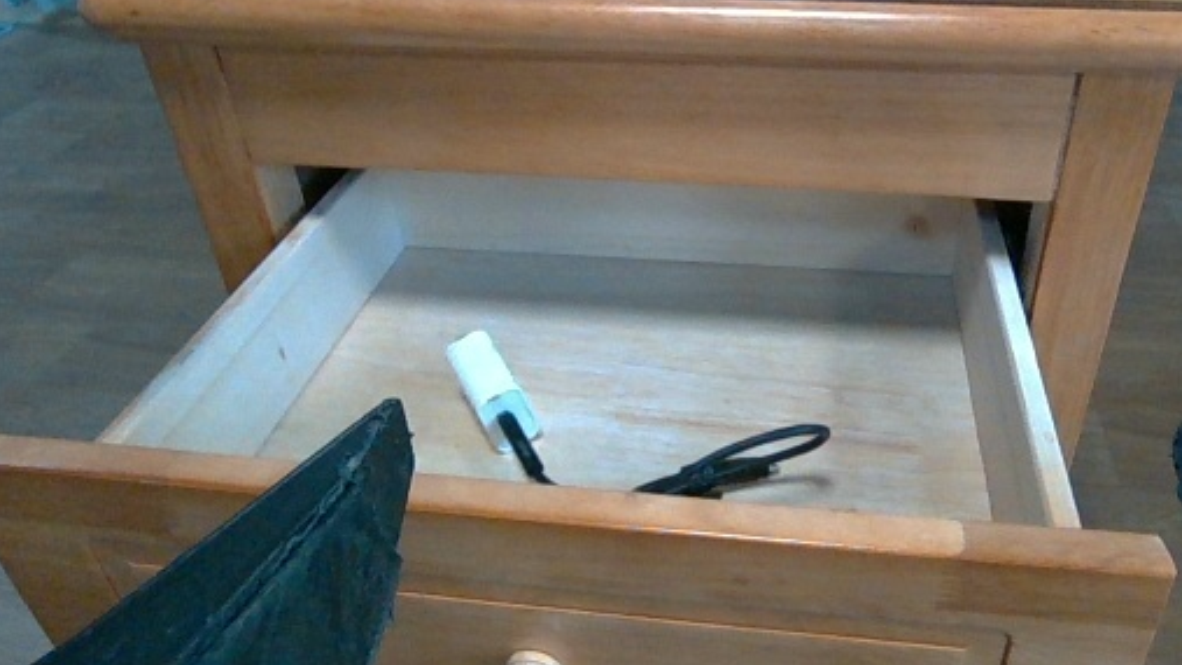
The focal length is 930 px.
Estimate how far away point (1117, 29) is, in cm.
35.6
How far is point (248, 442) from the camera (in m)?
0.417
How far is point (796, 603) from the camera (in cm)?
27.1
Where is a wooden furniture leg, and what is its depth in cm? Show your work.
Pixel: (1085, 236)
Edges: (1041, 247), (1123, 268)
Apparent span = √((1123 − 1041)² + (268 − 247)²) = 85 px
Physical span ≈ 3.9 cm
Depth = focal length × physical span / apparent span = 930 × 3.9 / 85 = 42.7 cm
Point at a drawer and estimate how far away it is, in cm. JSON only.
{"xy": [903, 598], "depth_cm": 26.3}
